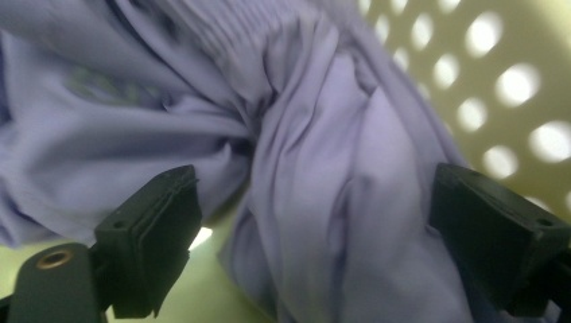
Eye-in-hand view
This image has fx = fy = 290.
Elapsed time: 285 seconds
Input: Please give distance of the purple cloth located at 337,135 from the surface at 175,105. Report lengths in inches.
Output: 2.1 inches.
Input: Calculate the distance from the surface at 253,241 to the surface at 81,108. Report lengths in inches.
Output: 2.7 inches.
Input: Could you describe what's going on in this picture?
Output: A crumpled purple-blue cloth lies against a pale yellowish surface, with a panel full of round holes at the upper right. Two dark gripper fingers reach in from the lower left and the right edge. The view is close up and somewhat blurry.
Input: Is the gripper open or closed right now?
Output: The gripper is open.
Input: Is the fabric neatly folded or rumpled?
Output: Rumpled and bunched up
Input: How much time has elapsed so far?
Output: 285 seconds have elapsed.
